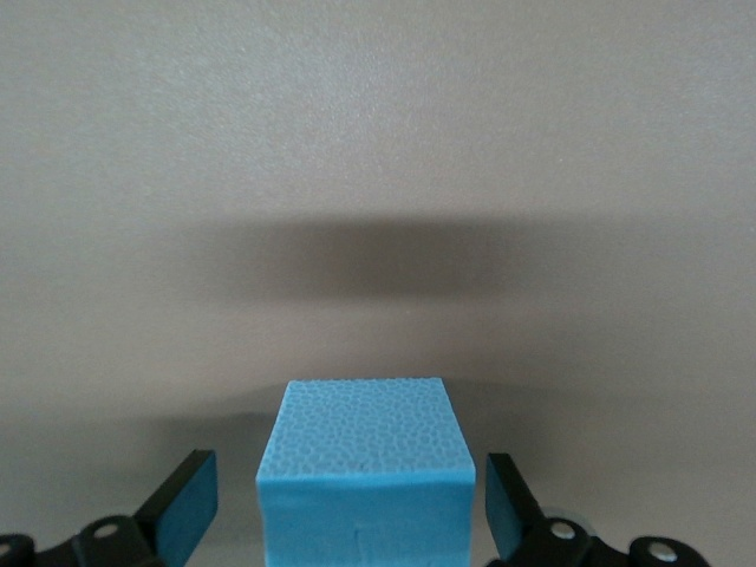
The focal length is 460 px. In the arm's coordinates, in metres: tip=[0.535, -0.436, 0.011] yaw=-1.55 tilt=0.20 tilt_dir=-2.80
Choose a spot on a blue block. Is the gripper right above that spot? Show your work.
Blue block: at (366, 474)
Spot straight below the gripper: (352, 461)
Offset right in the image ~ 0.004 m
Offset up in the image ~ 0.021 m, ignoring height (the point only appears below the landing spot because of the viewpoint)
Image right, in the arm's axes = (cos(yaw), sin(yaw)) = (cos(-1.55), sin(-1.55)) = (0.021, -1.000)
Image up, in the arm's axes = (-sin(yaw), cos(yaw)) = (1.000, 0.021)
Move = offset right * image right + offset up * image up = 0.004 * (0.021, -1.000) + 0.021 * (1.000, 0.021) = (0.021, -0.004) m
Target = tip + move = (0.535, -0.436) + (0.021, -0.004) = (0.556, -0.440) m
Distance to move = sqrt(0.021**2 + (-0.004)**2) = 0.021 m
Lined up (within 0.02 m)? 0.021 >= 0.02, so no
